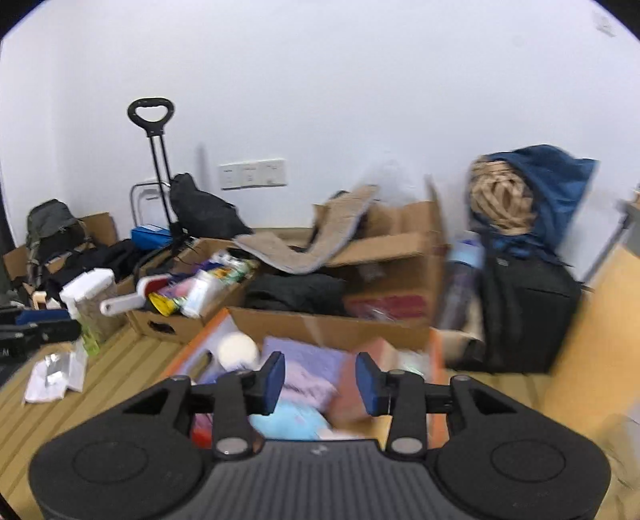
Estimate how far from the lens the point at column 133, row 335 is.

About 0.531 m.

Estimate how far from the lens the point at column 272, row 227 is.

About 1.018 m.

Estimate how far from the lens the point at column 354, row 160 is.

About 0.834 m.

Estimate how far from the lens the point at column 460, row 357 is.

About 0.425 m.

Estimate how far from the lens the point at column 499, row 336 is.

About 0.371 m.

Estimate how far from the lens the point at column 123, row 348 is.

About 0.494 m.

